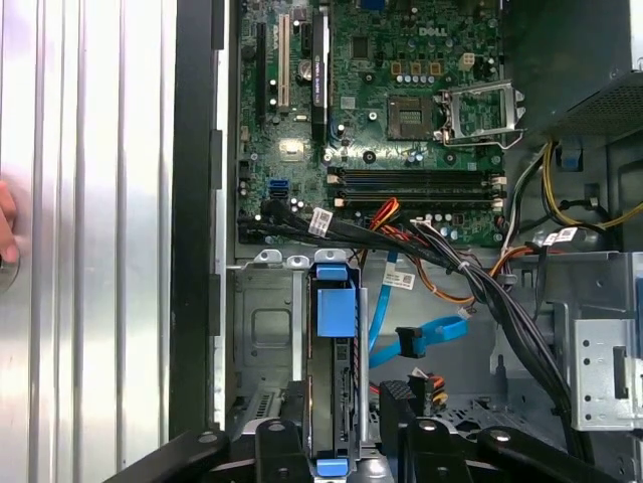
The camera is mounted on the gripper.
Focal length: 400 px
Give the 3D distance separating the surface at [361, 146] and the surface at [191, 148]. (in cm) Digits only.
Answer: 19.7
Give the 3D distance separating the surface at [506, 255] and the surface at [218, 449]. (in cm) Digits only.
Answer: 30.8
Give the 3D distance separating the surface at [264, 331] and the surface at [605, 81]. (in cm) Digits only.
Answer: 32.0
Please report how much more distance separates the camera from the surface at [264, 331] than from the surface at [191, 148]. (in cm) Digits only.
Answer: 16.5
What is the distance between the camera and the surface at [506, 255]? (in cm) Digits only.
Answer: 34.2
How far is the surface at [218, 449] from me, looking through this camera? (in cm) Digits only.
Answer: 10.1
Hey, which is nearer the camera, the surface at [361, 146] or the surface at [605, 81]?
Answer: surface at [605, 81]
